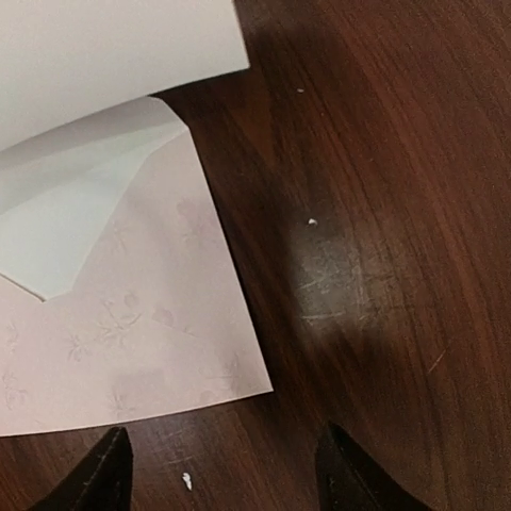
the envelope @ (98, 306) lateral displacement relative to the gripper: Left: 5 cm.
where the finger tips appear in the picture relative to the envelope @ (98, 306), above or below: Below.
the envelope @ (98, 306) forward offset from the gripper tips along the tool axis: 7 cm.
